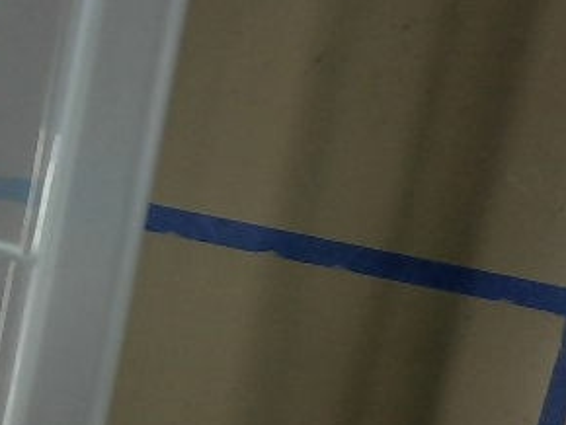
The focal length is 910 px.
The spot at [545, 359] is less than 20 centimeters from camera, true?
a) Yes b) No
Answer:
b
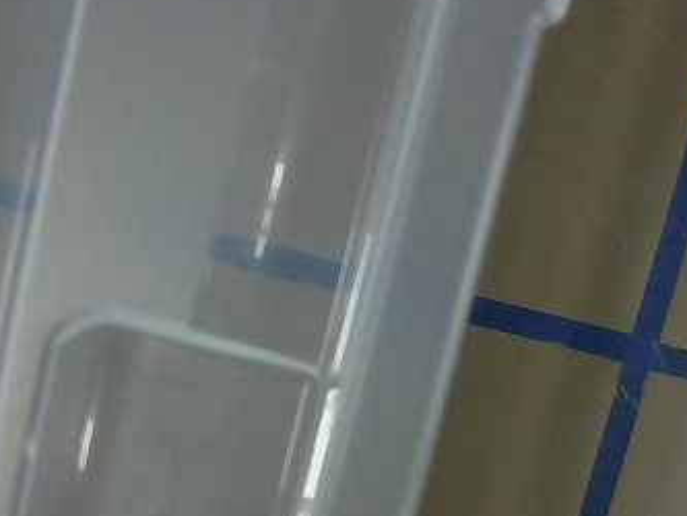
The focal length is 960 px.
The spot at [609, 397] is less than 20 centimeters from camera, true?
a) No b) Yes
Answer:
a
